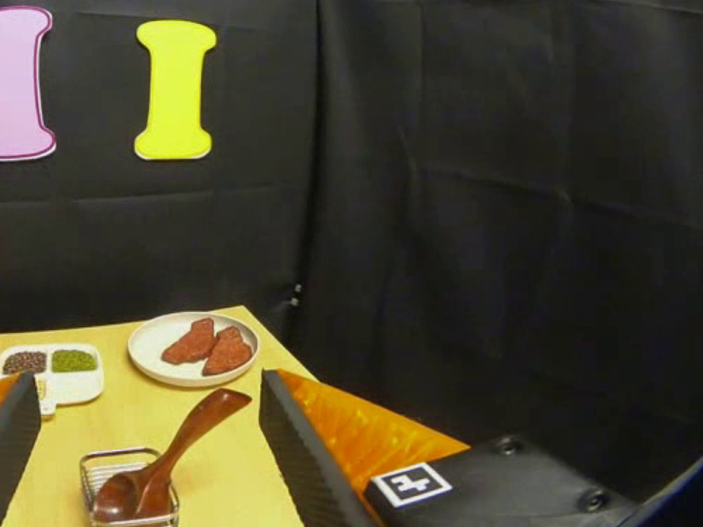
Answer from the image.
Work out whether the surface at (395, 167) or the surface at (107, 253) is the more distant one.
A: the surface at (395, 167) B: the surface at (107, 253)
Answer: A
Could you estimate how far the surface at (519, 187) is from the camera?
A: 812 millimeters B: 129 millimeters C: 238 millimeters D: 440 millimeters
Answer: A
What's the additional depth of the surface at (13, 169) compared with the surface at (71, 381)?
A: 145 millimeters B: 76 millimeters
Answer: B
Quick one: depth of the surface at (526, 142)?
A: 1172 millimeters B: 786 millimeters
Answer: B
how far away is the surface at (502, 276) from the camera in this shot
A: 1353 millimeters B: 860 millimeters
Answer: B
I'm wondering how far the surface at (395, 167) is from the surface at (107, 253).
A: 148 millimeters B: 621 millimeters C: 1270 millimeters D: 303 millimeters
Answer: B
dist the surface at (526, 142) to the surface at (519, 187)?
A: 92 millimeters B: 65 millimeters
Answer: A
